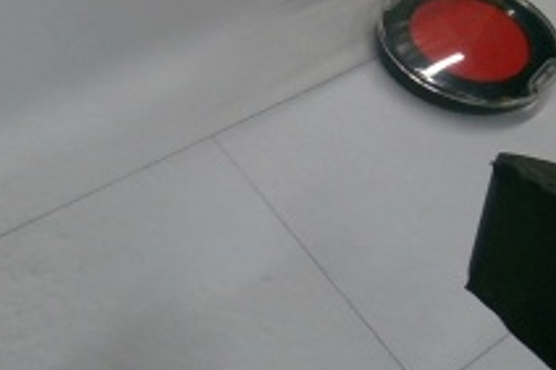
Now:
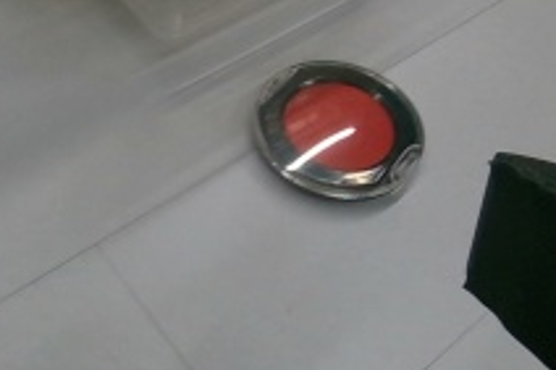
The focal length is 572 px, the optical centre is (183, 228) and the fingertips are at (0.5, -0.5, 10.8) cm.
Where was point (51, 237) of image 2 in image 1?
[164, 125]
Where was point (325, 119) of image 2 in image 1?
[455, 31]
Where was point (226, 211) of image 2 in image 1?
[352, 112]
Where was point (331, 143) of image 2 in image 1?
[462, 54]
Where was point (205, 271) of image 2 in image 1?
[331, 169]
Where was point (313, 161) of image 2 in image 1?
[443, 71]
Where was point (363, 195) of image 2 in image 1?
[497, 107]
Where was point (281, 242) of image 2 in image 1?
[410, 148]
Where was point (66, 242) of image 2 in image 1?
[181, 132]
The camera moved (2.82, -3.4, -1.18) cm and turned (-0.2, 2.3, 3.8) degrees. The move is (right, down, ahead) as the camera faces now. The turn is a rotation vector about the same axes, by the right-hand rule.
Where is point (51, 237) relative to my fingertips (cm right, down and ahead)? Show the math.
In image 1: (164, 125)
Lens distortion: small
Without the rotation = (164, 125) rotated by (0.2, -2.3, -3.8) degrees = (134, 125)
Parallax in y = 125 − 237 = -112 px
Pixels from centre = 125 − 228 = -103 px
Depth = (focal length × move down − pixels from centre × move ahead) ÷ parallax = (572 × (-3.4) − (-103) × (-1.18)) ÷ (-112) = (-1944.8 − 121.54) ÷ (-112) = -2066.34 ÷ (-112) = 18.4 cm
Right of the camera = (x − centre x) × depth ÷ focal length = (51 − 183) × 18.4 ÷ 572 = -4.2 cm
Down from the camera = (y − centre y) × depth ÷ focal length = (237 − 228) × 18.4 ÷ 572 = 0.3 cm
Offset = (right, down, depth) − fingertips = (-4.2, 0.3, 18.4) − (0.5, -0.5, 10.8) = (-4.7, 0.8, 7.6) cm
Between the fingers? no
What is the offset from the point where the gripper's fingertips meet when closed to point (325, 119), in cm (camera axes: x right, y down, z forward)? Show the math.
In image 1: (455, 31)
Lens distortion: small
Without the rotation = (455, 31) rotated by (0.2, -2.3, -3.8) degrees = (414, 16)
Parallax in y = 16 − 119 = -103 px
Pixels from centre = 16 − 228 = -212 px
Depth = (focal length × move down − pixels from centre × move ahead) ÷ parallax = (572 × (-3.4) − (-212) × (-1.18)) ÷ (-103) = (-1944.8 − 250.16) ÷ (-103) = -2194.96 ÷ (-103) = 21.3 cm
Right of the camera = (x − centre x) × depth ÷ focal length = (325 − 183) × 21.3 ÷ 572 = 5.3 cm
Down from the camera = (y − centre y) × depth ÷ focal length = (119 − 228) × 21.3 ÷ 572 = -4.1 cm
Offset = (right, down, depth) − fingertips = (5.3, -4.1, 21.3) − (0.5, -0.5, 10.8) = (4.8, -3.6, 10.5) cm
Between the fingers? no
